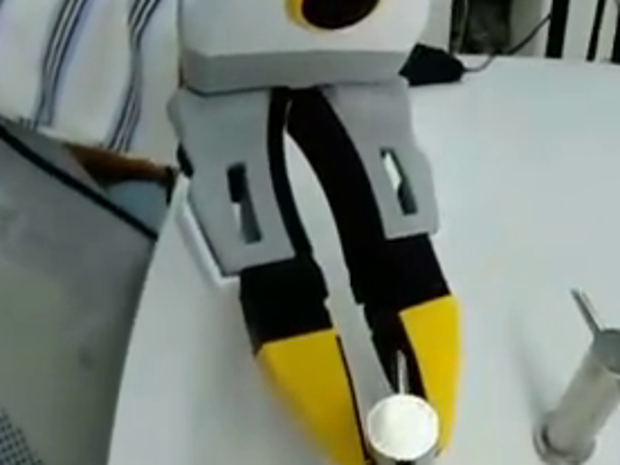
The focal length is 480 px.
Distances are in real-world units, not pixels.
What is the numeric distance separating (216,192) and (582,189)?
0.849 feet

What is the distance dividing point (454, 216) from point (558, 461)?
0.159 meters

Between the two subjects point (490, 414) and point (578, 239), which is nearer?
point (490, 414)

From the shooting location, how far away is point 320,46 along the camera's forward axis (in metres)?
0.133

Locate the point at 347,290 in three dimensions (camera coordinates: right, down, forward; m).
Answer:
(0.019, 0.029, 0.239)

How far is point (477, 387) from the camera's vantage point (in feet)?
0.606

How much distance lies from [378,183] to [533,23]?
6.963 feet

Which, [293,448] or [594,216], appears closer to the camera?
[293,448]

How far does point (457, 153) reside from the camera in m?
0.329

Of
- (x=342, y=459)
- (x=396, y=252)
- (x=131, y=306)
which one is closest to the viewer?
(x=342, y=459)

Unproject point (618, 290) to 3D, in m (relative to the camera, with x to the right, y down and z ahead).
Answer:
(0.164, 0.028, 0.213)

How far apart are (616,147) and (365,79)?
28.6 centimetres

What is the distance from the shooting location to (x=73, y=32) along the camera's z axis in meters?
0.173

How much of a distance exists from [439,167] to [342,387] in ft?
0.745

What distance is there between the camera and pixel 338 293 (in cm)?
23.8

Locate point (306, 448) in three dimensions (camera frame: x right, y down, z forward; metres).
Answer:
(-0.004, 0.085, 0.175)

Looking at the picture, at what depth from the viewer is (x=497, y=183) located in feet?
0.976

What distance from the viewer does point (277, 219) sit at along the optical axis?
0.453 feet

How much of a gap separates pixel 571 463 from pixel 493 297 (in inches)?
3.73

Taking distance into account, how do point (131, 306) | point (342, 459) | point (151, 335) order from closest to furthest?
point (342, 459) < point (151, 335) < point (131, 306)

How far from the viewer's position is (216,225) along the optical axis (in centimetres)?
13.5

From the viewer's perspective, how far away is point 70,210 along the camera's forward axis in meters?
0.243

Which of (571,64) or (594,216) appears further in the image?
(571,64)
